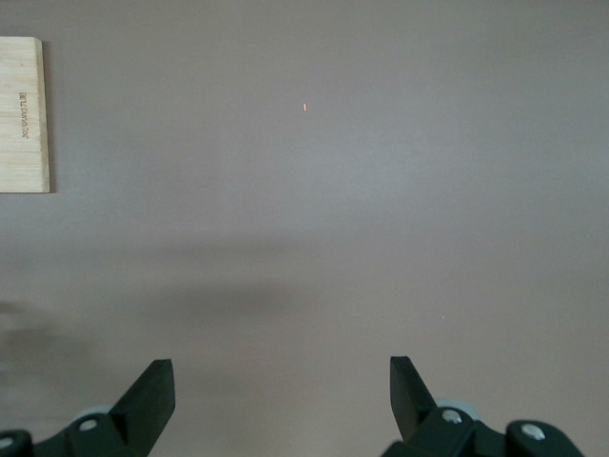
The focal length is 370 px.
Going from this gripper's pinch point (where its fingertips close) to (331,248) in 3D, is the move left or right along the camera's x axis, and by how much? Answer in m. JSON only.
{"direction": "right", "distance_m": 0.051}

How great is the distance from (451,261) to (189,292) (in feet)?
1.444

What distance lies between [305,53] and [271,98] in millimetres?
88

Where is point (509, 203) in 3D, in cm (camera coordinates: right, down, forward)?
(33.2, -4.4, 60.0)

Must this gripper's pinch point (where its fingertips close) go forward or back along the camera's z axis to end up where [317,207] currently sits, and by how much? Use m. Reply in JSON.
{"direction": "forward", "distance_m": 0.438}

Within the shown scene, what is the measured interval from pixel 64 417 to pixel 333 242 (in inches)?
22.16

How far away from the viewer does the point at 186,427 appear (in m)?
0.641

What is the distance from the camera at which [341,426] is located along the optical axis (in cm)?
64.0

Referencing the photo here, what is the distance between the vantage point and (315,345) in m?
0.626

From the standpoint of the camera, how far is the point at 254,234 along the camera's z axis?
0.607 meters

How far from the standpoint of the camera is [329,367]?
0.630 meters

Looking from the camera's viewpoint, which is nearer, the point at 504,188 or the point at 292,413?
the point at 504,188

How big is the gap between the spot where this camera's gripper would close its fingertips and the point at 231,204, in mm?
464

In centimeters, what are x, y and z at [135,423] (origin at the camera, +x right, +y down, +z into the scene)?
(-5.5, 6.2, 11.7)

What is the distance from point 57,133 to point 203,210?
0.266 metres

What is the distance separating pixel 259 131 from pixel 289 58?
124 mm

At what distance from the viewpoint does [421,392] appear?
0.387ft

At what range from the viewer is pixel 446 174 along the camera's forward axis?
1.955 ft

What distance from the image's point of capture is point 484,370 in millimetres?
628

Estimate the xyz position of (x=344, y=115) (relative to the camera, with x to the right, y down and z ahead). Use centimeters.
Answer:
(6.1, -18.2, 58.7)

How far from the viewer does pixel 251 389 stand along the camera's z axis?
634 mm

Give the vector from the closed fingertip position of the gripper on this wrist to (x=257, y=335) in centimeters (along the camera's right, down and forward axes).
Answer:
(-7.3, 11.9, 46.1)

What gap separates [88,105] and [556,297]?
2.738ft

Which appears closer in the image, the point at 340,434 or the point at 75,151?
the point at 75,151
